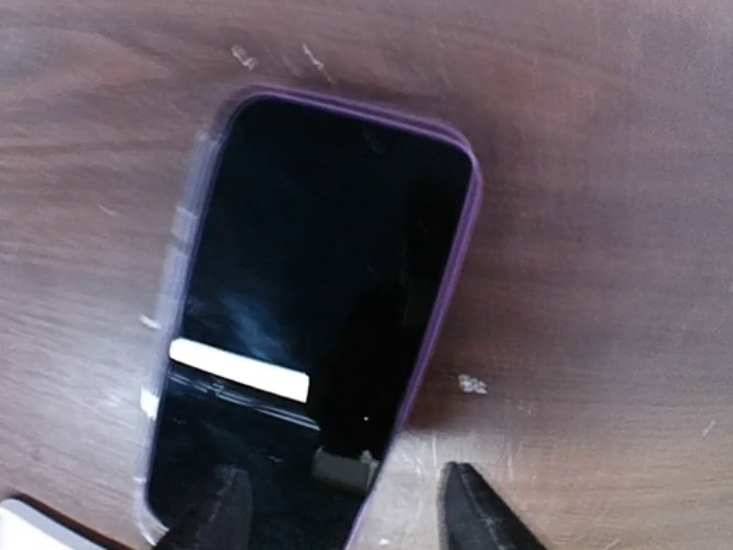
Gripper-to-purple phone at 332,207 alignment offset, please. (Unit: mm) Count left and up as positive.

2, 44

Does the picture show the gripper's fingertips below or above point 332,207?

below

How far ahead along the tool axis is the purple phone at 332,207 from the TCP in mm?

55

